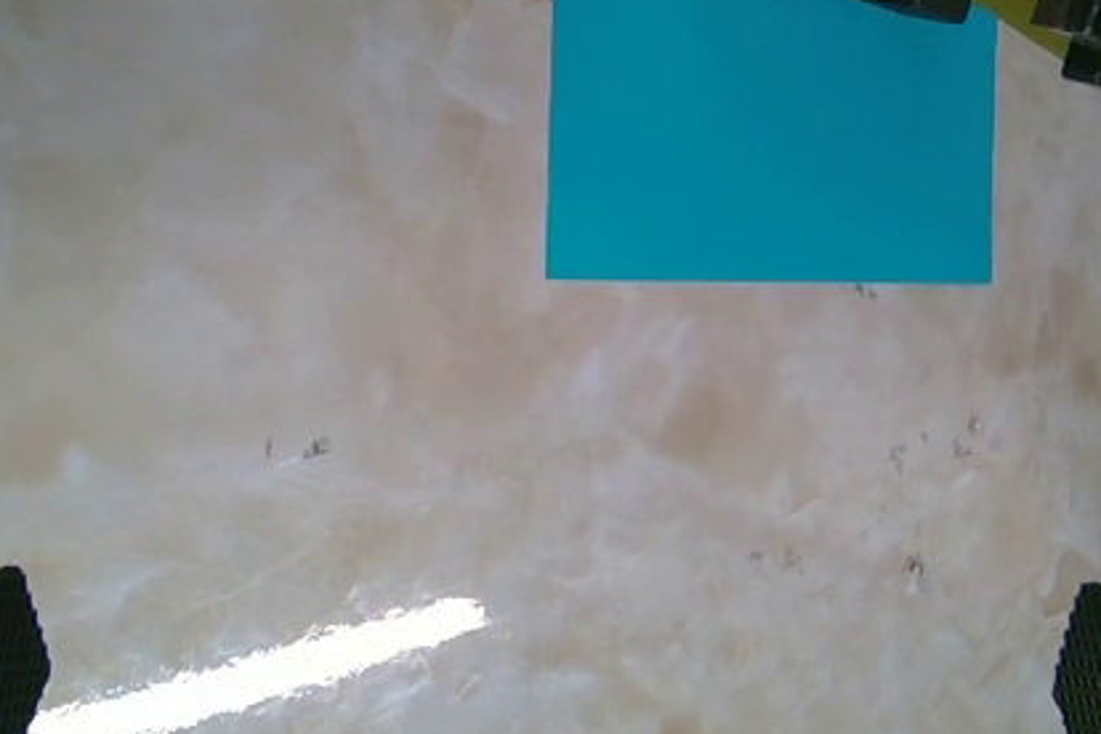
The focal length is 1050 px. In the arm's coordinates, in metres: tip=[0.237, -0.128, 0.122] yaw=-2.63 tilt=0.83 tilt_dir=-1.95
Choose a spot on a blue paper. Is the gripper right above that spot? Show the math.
Blue paper: pixel (761, 128)
Spot straight below the gripper: (128, 456)
Gap right in the picture ~ 0.164 m
Gap up in the picture ~ 0.072 m
Picture right, in the arm's axes = (cos(yaw), sin(yaw)) = (cos(-2.63), sin(-2.63)) = (-0.872, -0.490)
Picture up, in the arm's axes = (-sin(yaw), cos(yaw)) = (0.490, -0.872)
Move = gap right * picture right + gap up * picture up = 0.164 * (-0.872, -0.490) + 0.072 * (0.490, -0.872) = (-0.108, -0.143) m
Target = tip + move = (0.237, -0.128) + (-0.108, -0.143) = (0.129, -0.271) m
Length of the move = sqrt((-0.108)**2 + (-0.143)**2) = 0.179 m
Lined up (within 0.02 m)? 0.179 >= 0.02, so no
